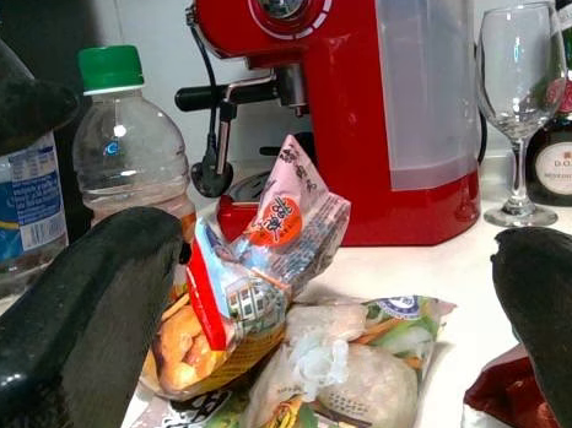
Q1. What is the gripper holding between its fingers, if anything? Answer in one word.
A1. Nothing

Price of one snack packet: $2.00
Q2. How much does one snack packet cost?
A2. $2.00

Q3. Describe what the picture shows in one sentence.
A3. Dark gripper fingers frame a white counter with food packets, plastic bottles, a red coffee machine, a wine glass and a dark bottle.

Q4. 20 cm: is the point at <205, 183> farther than that from the camera?
A4. yep

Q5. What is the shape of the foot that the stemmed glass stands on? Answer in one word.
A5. Round

